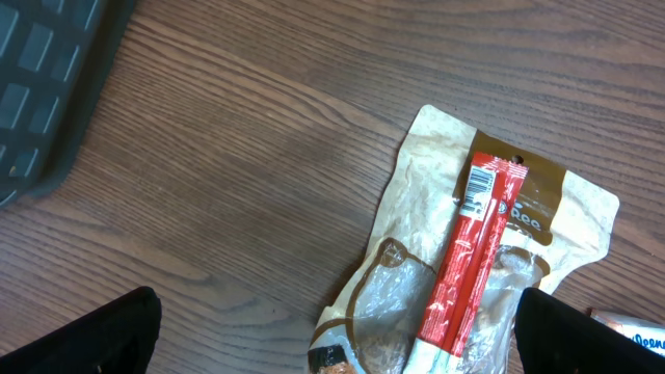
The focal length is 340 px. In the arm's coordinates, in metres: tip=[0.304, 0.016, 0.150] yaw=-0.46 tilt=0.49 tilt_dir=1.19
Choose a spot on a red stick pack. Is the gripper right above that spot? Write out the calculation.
Red stick pack: at (497, 176)
Going straight down, the gripper lands at: (341, 240)
Error right in the image ≈ 0.100 m
Error up in the image ≈ 0.046 m
Image right, in the arm's axes = (cos(yaw), sin(yaw)) = (cos(-0.46), sin(-0.46)) = (0.896, -0.444)
Image up, in the arm's axes = (-sin(yaw), cos(yaw)) = (0.444, 0.896)
Move = error right * image right + error up * image up = 0.100 * (0.896, -0.444) + 0.046 * (0.444, 0.896) = (0.110, -0.003) m
Target = tip + move = (0.304, 0.016) + (0.110, -0.003) = (0.414, 0.013) m
Distance to move = sqrt(0.110^2 + (-0.003)^2) = 0.110 m
Lined up (within 0.02 m)? 0.110 >= 0.02, so no
